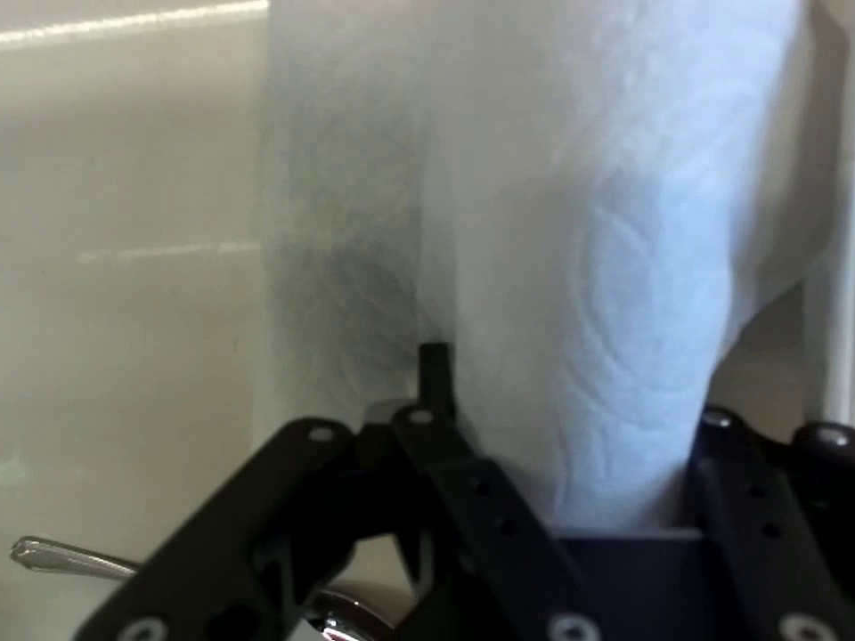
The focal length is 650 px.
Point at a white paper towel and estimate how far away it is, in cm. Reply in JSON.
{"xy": [531, 174], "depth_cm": 12.2}
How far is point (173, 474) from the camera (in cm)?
23.2
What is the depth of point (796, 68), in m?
0.13
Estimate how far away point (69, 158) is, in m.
0.17
